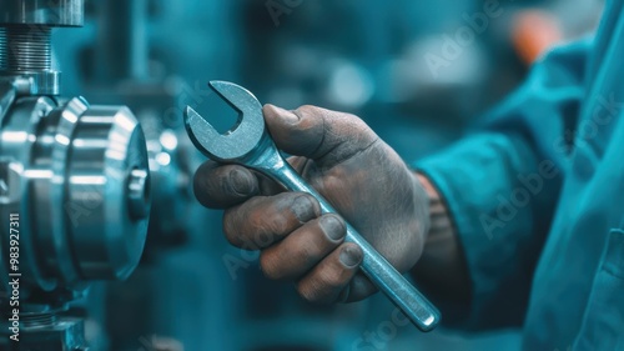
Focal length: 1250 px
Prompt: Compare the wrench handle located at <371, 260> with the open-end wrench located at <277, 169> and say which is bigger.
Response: the open-end wrench

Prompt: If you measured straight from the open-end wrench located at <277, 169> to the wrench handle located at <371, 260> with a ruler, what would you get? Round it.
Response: 7 cm

